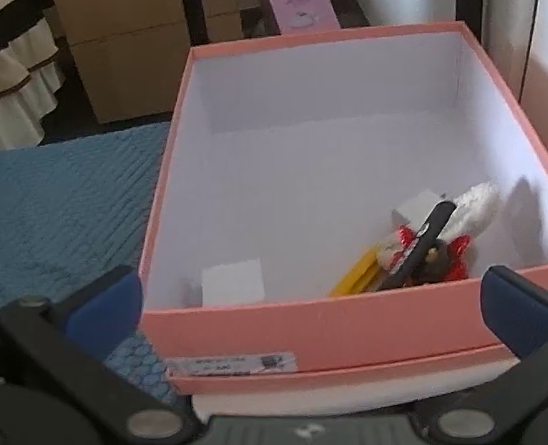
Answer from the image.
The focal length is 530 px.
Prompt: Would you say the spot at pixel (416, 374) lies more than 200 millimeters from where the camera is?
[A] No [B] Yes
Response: B

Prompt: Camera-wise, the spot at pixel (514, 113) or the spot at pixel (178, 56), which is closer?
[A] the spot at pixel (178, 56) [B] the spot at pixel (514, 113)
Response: B

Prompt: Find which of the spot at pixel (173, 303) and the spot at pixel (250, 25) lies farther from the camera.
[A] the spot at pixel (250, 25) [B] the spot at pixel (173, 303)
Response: A

